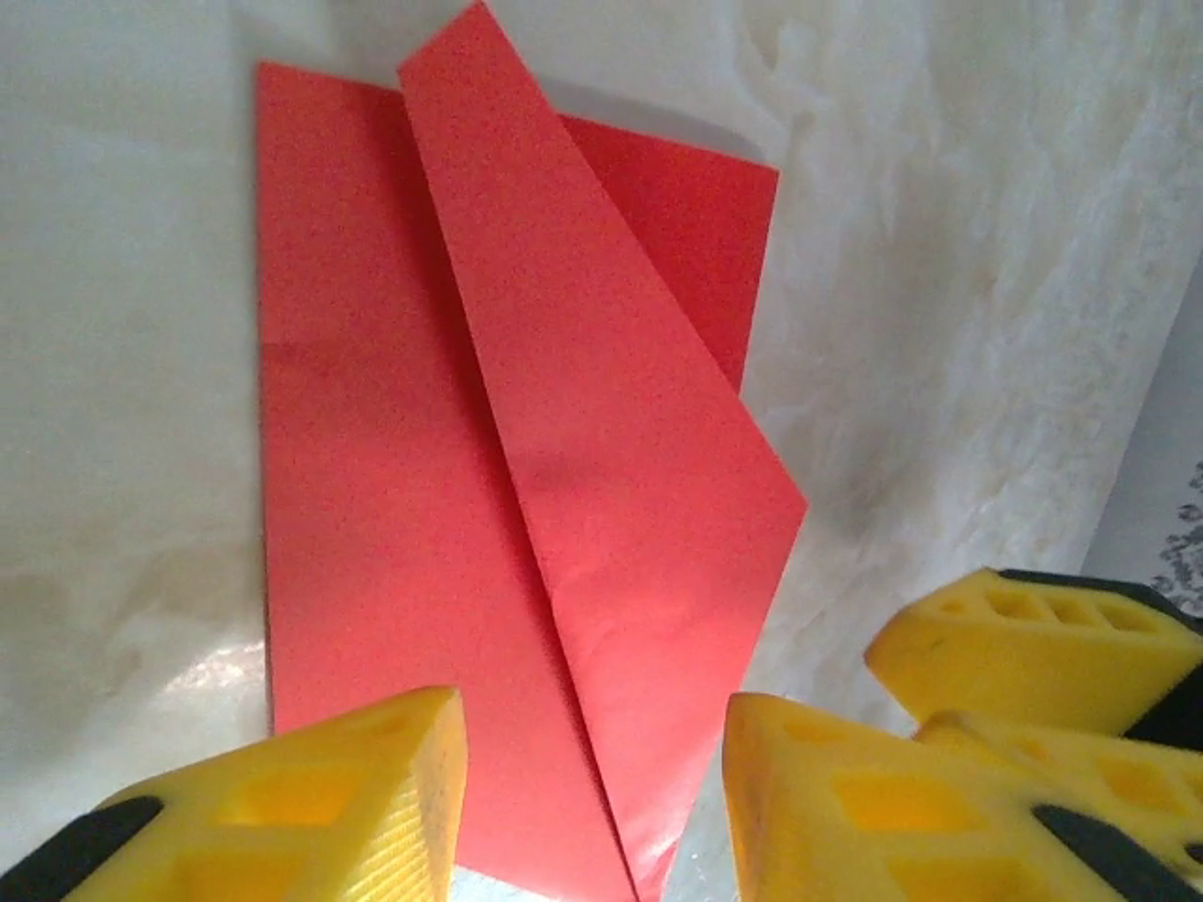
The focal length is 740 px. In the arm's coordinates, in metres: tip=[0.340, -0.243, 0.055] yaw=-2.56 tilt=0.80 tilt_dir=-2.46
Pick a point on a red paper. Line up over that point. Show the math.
Red paper: pixel (403, 572)
Going straight down, the gripper lands at: (426, 610)
Offset right in the picture ≈ -0.004 m
Offset up in the picture ≈ 0.009 m
Picture right, in the arm's axes = (cos(yaw), sin(yaw)) = (cos(-2.56), sin(-2.56)) = (-0.836, -0.549)
Picture up, in the arm's axes = (-sin(yaw), cos(yaw)) = (0.549, -0.836)
Move = offset right × picture right + offset up × picture up = -0.004 × (-0.836, -0.549) + 0.009 × (0.549, -0.836) = (0.008, -0.005) m
New position = tip + move = (0.340, -0.243) + (0.008, -0.005) = (0.348, -0.248) m
Length of the move = √(0.008² + (-0.005)²) = 0.009 m
Lined up before the move (within 0.02 m)? 0.009 < 0.02, so yes
